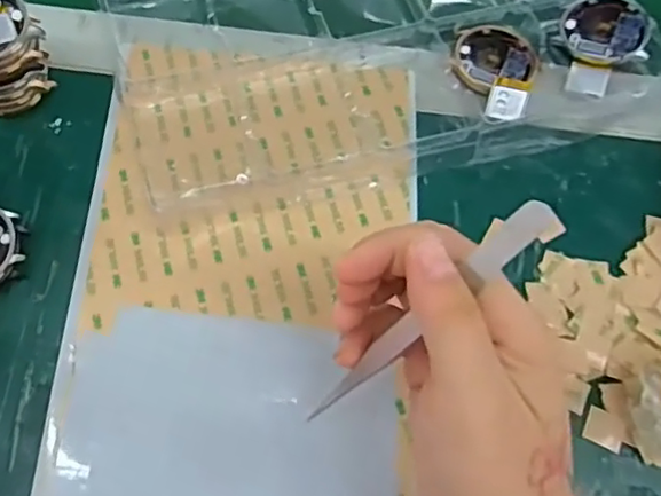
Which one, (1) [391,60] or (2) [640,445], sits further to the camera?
(1) [391,60]

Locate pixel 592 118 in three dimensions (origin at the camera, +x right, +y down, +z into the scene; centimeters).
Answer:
(13.6, -7.3, 38.9)

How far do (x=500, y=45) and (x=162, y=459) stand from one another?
28.7 centimetres

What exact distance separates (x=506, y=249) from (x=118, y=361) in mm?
185

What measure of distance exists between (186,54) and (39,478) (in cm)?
22.9

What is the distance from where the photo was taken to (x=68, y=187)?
1.119 feet

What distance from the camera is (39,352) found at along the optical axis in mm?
318

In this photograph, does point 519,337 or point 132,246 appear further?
point 132,246

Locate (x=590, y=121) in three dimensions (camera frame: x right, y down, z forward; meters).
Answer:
(0.135, -0.071, 0.390)

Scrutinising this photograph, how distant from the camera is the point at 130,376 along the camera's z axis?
0.32 meters

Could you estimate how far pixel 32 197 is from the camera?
1.102 ft

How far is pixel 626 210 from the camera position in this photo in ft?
1.27

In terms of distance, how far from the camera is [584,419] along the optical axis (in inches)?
13.97

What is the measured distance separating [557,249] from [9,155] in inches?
11.42

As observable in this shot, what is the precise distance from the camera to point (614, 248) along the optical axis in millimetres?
379

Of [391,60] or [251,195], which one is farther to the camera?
[391,60]

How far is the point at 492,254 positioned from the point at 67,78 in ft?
0.82

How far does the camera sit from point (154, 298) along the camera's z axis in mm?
333

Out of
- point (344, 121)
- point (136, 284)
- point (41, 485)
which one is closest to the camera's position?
point (41, 485)

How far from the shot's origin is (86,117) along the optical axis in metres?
0.35

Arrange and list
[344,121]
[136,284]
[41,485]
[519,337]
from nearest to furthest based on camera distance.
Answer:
[519,337] → [41,485] → [136,284] → [344,121]

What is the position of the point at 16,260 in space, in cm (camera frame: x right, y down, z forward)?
(-15.4, 0.7, 31.3)
